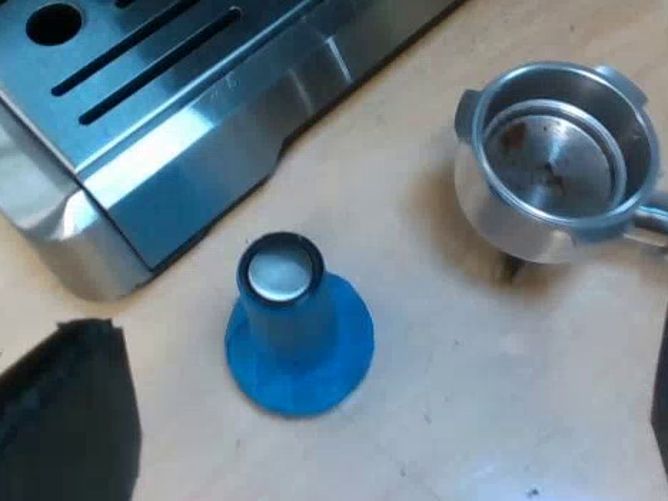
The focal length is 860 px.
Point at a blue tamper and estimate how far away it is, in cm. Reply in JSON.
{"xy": [298, 339], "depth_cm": 25.7}
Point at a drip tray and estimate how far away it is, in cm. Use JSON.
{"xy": [178, 7], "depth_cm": 30.8}
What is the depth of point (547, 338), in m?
0.303
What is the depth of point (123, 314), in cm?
31.0
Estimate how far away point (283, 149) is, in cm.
34.2
